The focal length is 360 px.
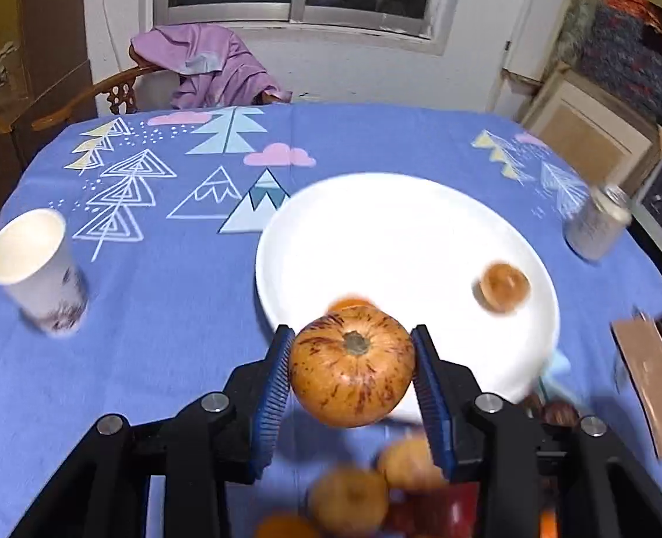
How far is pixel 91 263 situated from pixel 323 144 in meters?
0.32

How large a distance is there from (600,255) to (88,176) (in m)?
0.65

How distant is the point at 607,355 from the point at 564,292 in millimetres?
86

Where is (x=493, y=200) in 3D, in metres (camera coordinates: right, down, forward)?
(0.209, -0.087, 0.423)

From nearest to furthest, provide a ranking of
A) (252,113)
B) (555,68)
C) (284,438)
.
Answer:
(284,438), (252,113), (555,68)

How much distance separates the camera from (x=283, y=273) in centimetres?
28.1

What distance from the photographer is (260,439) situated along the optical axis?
0.248 feet

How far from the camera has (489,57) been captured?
1.21m

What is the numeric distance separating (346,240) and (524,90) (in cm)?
150.8

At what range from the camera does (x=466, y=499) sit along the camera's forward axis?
145 mm

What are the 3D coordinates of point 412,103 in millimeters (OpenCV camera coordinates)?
(337, -689, 1358)

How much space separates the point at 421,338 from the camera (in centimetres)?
11.1

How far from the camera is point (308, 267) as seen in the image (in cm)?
30.0

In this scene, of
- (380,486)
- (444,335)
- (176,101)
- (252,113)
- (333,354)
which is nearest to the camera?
(333,354)

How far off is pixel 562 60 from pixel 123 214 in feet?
5.64

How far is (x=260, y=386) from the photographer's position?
0.09 meters

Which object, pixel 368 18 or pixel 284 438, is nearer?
pixel 284 438

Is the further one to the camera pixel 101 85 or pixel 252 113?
pixel 101 85

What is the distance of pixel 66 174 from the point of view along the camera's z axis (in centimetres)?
36.3

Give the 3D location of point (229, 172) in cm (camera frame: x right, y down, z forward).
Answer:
(-11.8, -11.0, 39.3)

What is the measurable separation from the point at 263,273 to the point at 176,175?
0.705 ft

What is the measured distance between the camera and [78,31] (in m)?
0.81
